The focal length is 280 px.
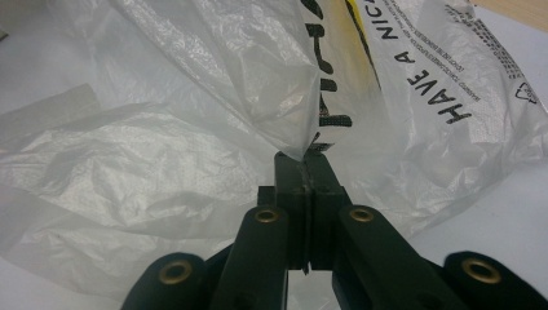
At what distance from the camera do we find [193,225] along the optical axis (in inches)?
8.47

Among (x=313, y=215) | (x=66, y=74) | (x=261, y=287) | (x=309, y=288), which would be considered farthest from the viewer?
(x=66, y=74)

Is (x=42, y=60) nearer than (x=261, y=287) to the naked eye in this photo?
No

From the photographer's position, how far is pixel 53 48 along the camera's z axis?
30.0cm

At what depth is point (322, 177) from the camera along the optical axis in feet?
0.293

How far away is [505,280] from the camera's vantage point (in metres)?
0.054

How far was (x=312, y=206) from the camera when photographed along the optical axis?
8.2cm

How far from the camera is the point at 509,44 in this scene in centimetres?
25.0

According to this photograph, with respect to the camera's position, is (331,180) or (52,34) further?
(52,34)

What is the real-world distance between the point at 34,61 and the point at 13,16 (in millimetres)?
74

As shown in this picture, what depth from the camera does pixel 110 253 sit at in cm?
20.9

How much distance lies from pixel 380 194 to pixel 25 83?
0.361 metres

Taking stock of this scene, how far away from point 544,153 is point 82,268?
1.175 ft

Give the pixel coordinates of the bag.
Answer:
(195, 147)

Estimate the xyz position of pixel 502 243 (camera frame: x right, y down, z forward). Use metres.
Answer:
(0.163, 0.063, 0.198)

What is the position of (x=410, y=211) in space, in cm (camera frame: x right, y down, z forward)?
(10.0, 4.2, 20.5)

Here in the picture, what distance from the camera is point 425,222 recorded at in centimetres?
20.4

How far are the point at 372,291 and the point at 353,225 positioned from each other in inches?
0.69
